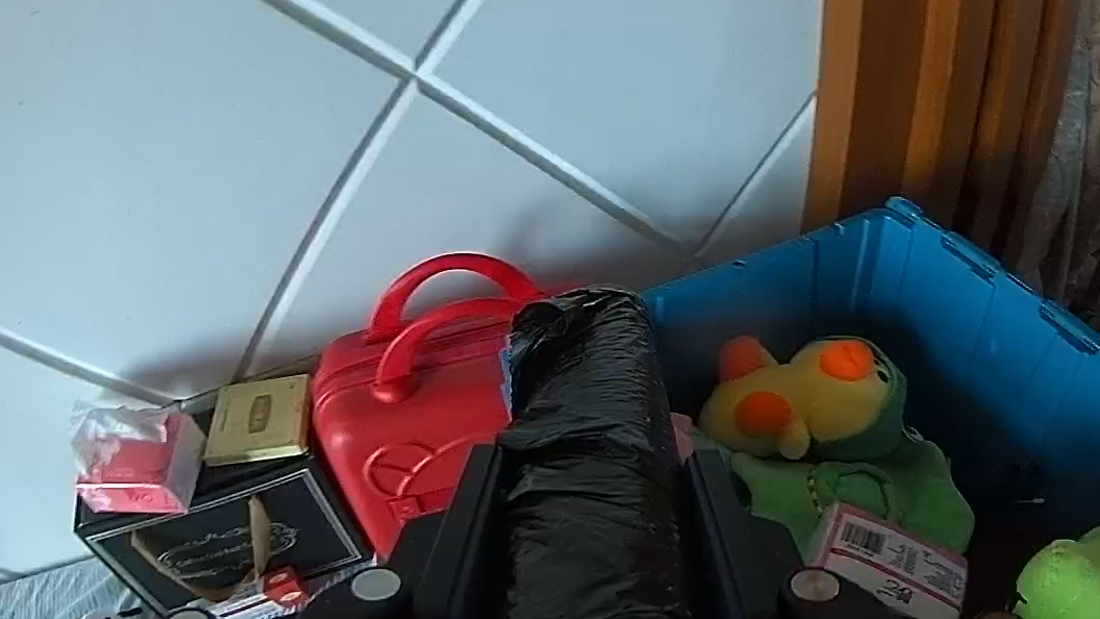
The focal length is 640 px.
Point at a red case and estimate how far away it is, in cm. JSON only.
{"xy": [402, 393], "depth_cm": 51.0}
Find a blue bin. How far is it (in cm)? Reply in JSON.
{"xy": [1033, 412], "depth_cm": 46.1}
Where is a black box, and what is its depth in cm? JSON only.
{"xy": [200, 543], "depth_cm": 51.8}
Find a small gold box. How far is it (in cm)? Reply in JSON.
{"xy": [257, 416], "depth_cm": 55.3}
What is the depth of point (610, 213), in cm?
72.2
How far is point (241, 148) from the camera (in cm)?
49.9
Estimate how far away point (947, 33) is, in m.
0.601
